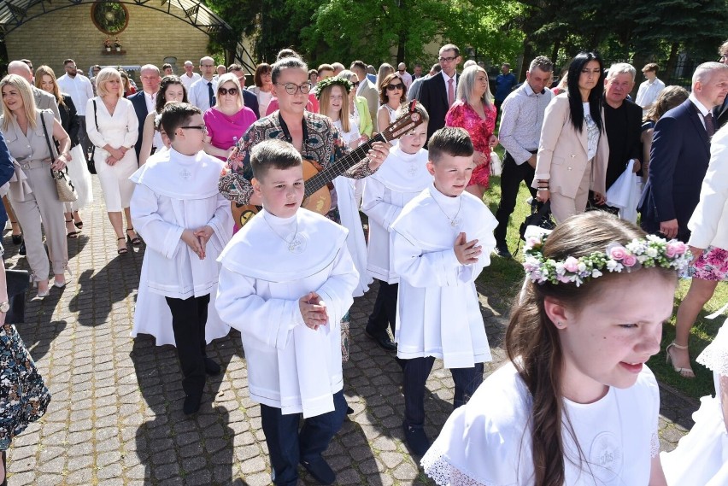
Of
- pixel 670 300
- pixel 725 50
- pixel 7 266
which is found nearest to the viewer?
pixel 670 300

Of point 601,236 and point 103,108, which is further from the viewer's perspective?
point 103,108

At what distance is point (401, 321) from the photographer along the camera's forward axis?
12.1ft

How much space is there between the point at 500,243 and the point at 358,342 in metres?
3.07

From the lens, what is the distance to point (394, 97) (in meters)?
8.15

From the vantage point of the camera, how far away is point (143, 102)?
8039 mm

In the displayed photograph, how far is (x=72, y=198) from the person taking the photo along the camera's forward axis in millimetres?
6281

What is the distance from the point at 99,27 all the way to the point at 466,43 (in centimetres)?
1990

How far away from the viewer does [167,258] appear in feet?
13.3

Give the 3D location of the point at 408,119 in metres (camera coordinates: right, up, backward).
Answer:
(0.33, 0.92, -4.13)

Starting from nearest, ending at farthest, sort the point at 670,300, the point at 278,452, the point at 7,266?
1. the point at 670,300
2. the point at 278,452
3. the point at 7,266

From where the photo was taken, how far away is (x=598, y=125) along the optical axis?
235 inches

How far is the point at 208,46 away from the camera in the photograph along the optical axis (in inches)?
1244

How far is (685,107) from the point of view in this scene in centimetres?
477

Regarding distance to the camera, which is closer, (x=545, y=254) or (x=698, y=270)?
(x=545, y=254)

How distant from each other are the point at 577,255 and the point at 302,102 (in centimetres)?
264

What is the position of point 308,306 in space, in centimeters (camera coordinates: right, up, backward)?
(-28, -32, -279)

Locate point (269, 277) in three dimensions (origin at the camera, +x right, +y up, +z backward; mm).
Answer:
(-488, -177, -2883)

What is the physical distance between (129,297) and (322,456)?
12.1 feet

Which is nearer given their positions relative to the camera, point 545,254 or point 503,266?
point 545,254

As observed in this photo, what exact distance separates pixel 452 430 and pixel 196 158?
10.0ft

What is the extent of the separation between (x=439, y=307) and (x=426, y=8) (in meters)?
22.7

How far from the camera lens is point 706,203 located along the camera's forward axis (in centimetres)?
393
